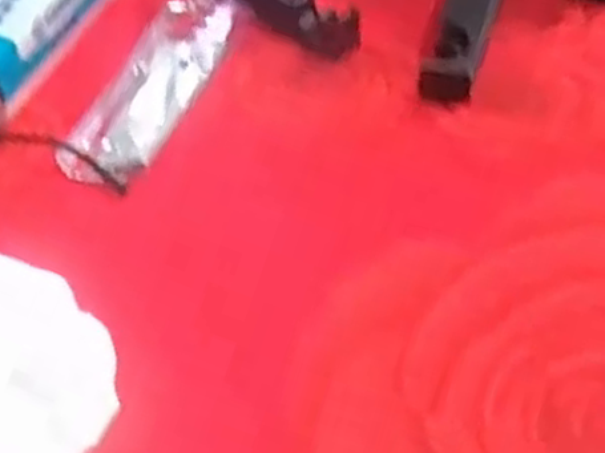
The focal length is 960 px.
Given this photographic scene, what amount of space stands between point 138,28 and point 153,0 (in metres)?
0.031

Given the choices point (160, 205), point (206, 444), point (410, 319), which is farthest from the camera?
point (160, 205)

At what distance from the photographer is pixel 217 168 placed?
528 millimetres

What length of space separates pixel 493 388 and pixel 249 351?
0.356 feet

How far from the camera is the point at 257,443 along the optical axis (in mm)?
410

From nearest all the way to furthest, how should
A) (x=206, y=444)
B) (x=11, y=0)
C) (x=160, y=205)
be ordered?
1. (x=206, y=444)
2. (x=160, y=205)
3. (x=11, y=0)

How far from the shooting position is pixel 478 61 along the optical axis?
0.572 metres

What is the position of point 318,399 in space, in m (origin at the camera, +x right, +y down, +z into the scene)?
(0.007, 0.075, 0.423)

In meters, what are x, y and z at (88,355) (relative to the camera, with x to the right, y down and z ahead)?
(-0.097, 0.058, 0.429)

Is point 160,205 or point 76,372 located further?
point 160,205

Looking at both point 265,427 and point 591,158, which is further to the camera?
point 591,158

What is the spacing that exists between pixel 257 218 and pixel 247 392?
0.108m

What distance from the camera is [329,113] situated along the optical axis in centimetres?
56.0

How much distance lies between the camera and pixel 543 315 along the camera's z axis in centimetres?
44.6

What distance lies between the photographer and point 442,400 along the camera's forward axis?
418mm

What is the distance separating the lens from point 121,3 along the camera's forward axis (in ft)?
2.110

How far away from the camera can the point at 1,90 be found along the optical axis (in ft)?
1.819

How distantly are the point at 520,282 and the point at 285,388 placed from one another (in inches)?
4.83

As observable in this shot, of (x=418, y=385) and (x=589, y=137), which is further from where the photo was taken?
(x=589, y=137)

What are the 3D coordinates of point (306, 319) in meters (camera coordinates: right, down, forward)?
(0.002, 0.044, 0.453)

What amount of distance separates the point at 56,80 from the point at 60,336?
0.711 ft

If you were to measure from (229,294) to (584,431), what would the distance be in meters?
0.169

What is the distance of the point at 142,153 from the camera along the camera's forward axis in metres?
0.527
